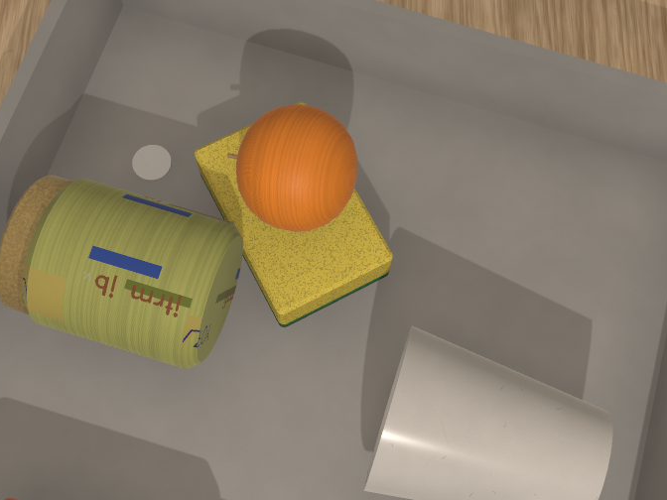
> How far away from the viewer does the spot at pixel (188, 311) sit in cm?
46.3 centimetres or so.
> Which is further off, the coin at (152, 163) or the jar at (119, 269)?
The coin, by depth.
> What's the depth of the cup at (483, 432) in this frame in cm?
Maybe 44.1 centimetres.
